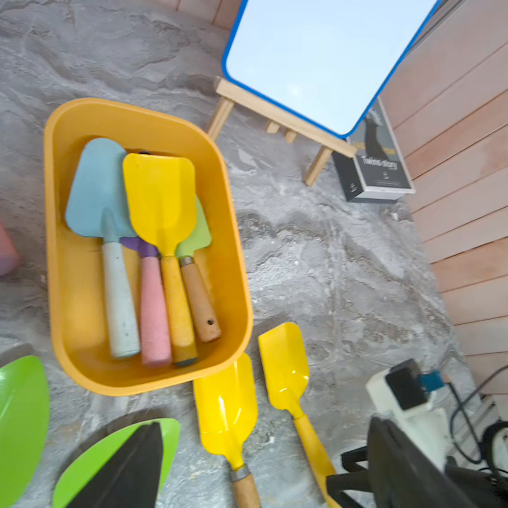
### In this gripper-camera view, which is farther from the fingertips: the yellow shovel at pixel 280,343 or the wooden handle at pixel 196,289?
the yellow shovel

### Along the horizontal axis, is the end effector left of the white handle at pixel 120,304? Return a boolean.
false

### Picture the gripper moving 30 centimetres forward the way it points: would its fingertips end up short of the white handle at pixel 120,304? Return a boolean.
false

